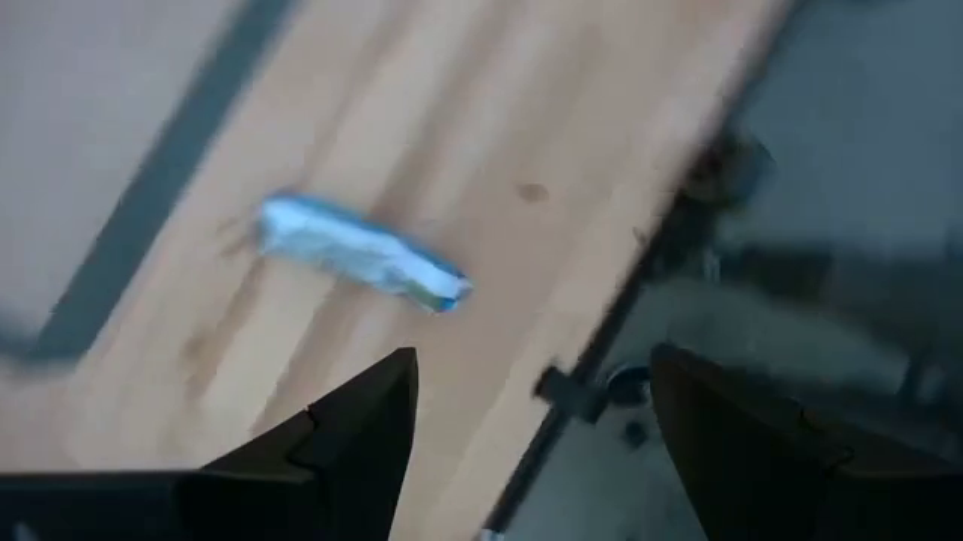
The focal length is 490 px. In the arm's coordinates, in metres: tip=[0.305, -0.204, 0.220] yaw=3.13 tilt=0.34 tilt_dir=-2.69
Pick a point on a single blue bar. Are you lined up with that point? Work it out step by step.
Single blue bar: at (363, 256)
Going straight down, the gripper lands at: (403, 243)
Offset right in the picture ≈ -0.023 m
Offset up in the picture ≈ -0.007 m
Picture right, in the arm's axes = (cos(yaw), sin(yaw)) = (cos(3.13), sin(3.13)) = (-1.000, 0.012)
Picture up, in the arm's axes = (-sin(yaw), cos(yaw)) = (-0.012, -1.000)
Move = offset right * picture right + offset up * picture up = -0.023 * (-1.000, 0.012) + (-0.007) * (-0.012, -1.000) = (0.023, 0.007) m
Target = tip + move = (0.305, -0.204) + (0.023, 0.007) = (0.328, -0.197) m
Length of the move = sqrt(0.023^2 + 0.007^2) = 0.024 m
Lined up (within 0.02 m)? 0.024 >= 0.02, so no
